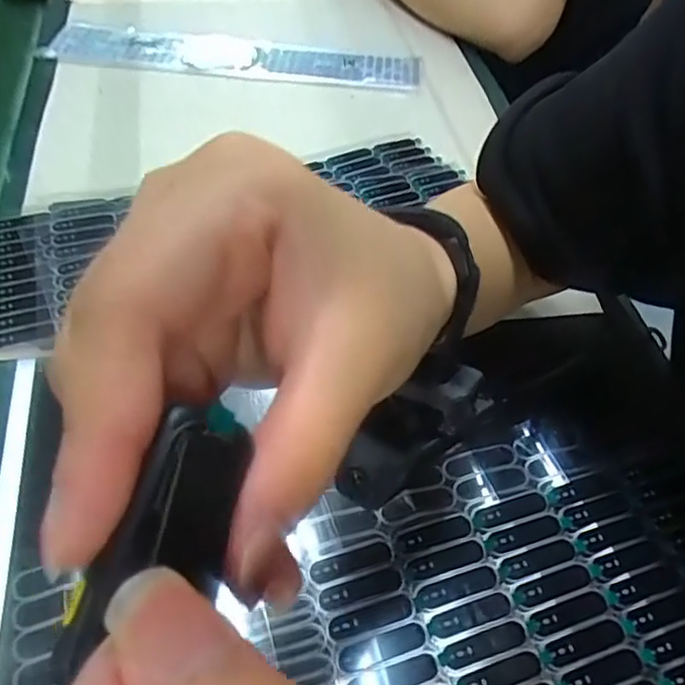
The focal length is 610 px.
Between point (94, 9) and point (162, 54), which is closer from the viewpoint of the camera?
point (162, 54)

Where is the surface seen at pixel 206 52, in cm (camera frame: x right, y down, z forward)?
(-12.0, -25.6, 57.8)

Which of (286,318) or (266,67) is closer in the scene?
(286,318)

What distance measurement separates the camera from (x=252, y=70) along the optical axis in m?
0.57

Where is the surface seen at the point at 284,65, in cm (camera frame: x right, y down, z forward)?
(-5.1, -24.6, 58.2)

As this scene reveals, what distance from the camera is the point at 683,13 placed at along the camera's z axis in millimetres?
221

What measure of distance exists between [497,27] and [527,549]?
0.49 meters

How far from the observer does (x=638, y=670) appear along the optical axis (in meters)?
0.24

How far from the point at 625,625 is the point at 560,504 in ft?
0.20

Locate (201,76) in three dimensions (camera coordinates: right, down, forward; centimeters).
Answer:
(-12.3, -23.1, 56.8)

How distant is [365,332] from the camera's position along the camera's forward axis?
12.3 cm

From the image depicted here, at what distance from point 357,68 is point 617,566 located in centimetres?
47.7

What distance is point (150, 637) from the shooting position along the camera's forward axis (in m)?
0.07

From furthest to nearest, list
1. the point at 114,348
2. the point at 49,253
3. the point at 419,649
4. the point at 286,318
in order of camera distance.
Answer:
the point at 49,253, the point at 419,649, the point at 286,318, the point at 114,348

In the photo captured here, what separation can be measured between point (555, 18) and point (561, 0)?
0.01 m

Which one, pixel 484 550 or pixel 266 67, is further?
pixel 266 67

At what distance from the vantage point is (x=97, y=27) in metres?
0.61

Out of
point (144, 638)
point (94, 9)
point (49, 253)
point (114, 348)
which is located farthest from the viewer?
point (94, 9)

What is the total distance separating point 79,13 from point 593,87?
21.99 inches

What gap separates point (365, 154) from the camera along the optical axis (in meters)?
0.49

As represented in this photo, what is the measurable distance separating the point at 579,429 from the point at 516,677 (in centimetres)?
13.7

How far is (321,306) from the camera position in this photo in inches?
4.72

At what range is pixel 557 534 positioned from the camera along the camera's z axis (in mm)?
285
